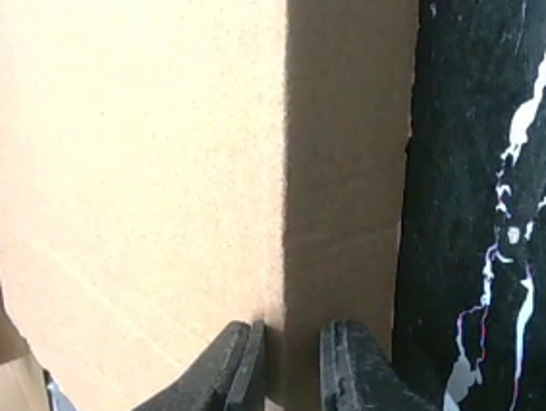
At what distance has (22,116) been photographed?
0.25 meters

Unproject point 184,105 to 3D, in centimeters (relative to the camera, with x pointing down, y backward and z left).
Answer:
(-2.0, -15.4, 1.7)

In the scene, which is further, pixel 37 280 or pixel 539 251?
pixel 37 280

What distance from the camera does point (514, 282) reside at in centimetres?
12.2

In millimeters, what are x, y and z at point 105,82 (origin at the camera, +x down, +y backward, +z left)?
(-29, -187, 40)

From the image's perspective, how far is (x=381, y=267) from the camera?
14.7cm

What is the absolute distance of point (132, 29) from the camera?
0.549 ft

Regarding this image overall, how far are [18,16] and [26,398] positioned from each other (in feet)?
3.77

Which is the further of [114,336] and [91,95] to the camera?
[114,336]

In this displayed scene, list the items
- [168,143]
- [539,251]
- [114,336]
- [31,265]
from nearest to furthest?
[539,251] → [168,143] → [114,336] → [31,265]

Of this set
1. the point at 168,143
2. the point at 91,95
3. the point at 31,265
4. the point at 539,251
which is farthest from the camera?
the point at 31,265

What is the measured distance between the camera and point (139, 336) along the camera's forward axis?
0.20 metres

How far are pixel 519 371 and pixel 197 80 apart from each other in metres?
0.08

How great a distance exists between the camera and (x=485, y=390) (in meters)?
0.13

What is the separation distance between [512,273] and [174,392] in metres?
0.06

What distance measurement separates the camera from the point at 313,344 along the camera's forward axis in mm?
143

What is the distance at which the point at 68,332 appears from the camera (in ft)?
0.85

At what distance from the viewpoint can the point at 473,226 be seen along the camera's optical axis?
0.429 feet

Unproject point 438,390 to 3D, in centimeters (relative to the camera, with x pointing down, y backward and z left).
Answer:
(3.7, -14.7, -3.3)

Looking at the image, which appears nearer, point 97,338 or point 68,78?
point 68,78

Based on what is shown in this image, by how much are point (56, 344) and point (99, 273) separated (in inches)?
2.73

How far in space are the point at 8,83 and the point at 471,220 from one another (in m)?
0.18

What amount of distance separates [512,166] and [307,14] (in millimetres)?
40
